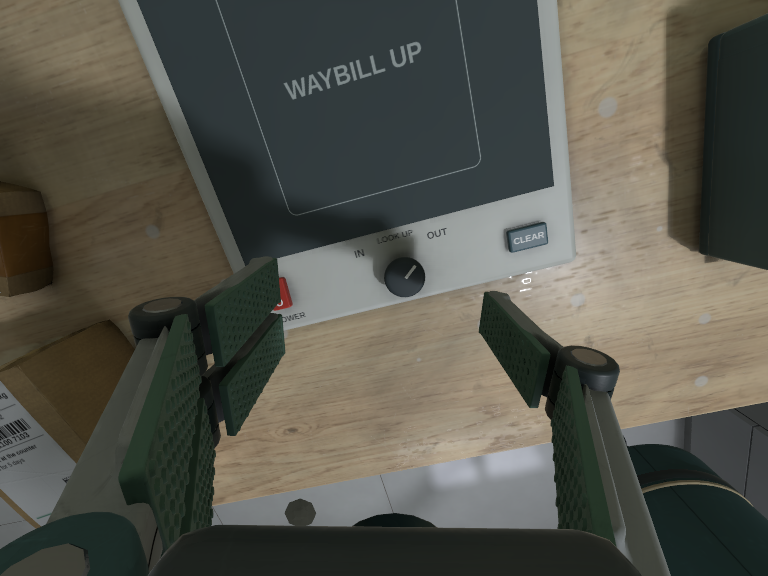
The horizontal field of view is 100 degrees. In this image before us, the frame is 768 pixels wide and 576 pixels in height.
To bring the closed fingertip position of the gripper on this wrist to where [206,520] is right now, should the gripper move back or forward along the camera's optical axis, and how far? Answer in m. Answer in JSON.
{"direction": "back", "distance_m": 0.083}

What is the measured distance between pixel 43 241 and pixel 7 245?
0.092 ft

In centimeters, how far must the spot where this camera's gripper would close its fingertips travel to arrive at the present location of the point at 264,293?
6.2

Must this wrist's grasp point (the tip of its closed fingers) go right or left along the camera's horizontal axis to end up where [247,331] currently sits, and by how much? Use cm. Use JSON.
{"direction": "left", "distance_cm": 6.0}

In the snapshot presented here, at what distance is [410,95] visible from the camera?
22.4cm

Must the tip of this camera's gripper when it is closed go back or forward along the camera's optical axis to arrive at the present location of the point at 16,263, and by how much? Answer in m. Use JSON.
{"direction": "forward", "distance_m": 0.084}

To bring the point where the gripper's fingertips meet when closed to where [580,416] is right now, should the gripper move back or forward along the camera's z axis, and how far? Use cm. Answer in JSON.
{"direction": "back", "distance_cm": 8.4}

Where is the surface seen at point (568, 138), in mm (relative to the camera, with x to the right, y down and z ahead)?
(144, -117, 252)

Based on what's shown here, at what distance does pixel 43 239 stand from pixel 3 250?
3.1 cm

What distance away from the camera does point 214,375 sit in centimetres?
13.4

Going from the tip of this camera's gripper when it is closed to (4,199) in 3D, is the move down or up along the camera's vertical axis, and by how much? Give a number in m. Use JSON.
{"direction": "up", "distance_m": 0.085}

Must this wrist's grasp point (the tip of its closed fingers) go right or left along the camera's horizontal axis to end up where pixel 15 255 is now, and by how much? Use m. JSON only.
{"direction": "left", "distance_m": 0.292}

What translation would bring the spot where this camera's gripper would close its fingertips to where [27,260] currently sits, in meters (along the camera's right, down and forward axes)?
(-0.294, -0.041, 0.092)

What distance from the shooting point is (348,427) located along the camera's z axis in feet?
1.128

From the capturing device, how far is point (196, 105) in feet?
0.749

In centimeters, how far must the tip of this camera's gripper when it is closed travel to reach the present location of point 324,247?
11.0

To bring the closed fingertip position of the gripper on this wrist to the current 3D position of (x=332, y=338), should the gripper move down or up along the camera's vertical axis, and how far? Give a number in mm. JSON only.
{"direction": "down", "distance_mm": 30}

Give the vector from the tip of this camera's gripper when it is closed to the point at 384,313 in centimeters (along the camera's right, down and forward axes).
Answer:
(0.2, 0.6, 12.6)

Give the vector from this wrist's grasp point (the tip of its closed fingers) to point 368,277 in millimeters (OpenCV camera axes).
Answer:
(-12, -27, 94)

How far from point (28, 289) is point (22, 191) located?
0.081 meters
